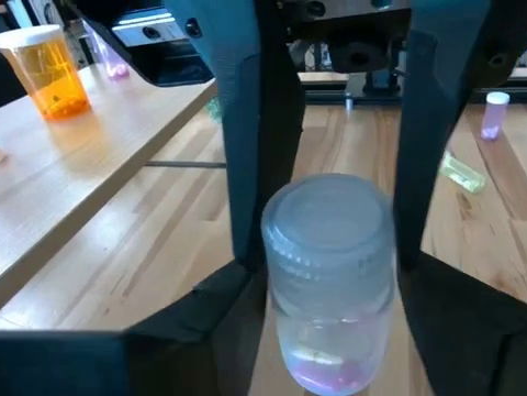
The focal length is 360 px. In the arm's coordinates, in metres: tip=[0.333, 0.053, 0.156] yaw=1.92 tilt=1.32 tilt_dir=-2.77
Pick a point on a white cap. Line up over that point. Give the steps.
White cap: at (27, 36)
Where the gripper would land: (340, 263)
Error right in the image ~ -0.219 m
Error up in the image ~ 0.210 m
Image right, in the arm's axes = (cos(yaw), sin(yaw)) = (cos(1.92), sin(1.92)) = (-0.342, 0.940)
Image up, in the arm's axes = (-sin(yaw), cos(yaw)) = (-0.940, -0.342)
Move = error right * image right + error up * image up = -0.219 * (-0.342, 0.940) + 0.210 * (-0.940, -0.342) = (-0.123, -0.278) m
Target = tip + move = (0.333, 0.053) + (-0.123, -0.278) = (0.210, -0.225) m
Length of the move = sqrt((-0.123)**2 + (-0.278)**2) = 0.304 m
Lined up to begin with (within 0.02 m)? 0.304 >= 0.02, so no
